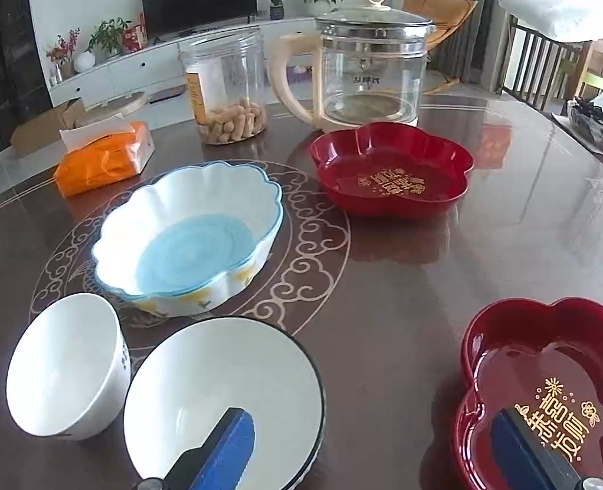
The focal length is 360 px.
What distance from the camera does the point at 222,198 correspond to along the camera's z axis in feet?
1.19

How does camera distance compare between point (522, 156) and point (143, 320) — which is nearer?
point (143, 320)

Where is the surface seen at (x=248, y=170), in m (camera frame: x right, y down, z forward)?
(-0.053, -0.073, 0.347)

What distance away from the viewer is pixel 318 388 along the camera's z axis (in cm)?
16.9

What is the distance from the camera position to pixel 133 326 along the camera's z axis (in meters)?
0.29

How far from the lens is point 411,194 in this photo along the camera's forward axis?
1.227 feet

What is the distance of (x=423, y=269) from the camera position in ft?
0.98

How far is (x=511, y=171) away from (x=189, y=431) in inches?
18.42

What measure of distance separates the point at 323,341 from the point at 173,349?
0.11m

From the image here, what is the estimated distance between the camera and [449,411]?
0.674 feet

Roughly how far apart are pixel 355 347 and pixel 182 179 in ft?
0.80

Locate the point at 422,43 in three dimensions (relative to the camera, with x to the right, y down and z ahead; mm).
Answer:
(137, -266, 397)

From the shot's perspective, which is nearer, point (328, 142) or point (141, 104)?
point (328, 142)

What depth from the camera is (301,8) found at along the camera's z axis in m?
2.37

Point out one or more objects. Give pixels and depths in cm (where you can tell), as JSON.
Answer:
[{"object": "glass kettle", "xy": [368, 65]}, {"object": "orange tissue pack", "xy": [103, 159], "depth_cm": 45.9}, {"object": "small white bowl", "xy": [68, 368], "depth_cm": 23.3}, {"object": "plastic jar", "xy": [226, 87], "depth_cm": 46.5}, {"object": "brown table", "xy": [413, 288], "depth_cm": 28.6}, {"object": "black-rimmed white bowl", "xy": [222, 368], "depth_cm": 20.5}]

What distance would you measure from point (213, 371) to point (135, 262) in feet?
0.56

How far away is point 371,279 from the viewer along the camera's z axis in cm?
29.7

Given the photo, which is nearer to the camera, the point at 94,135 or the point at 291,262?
the point at 291,262
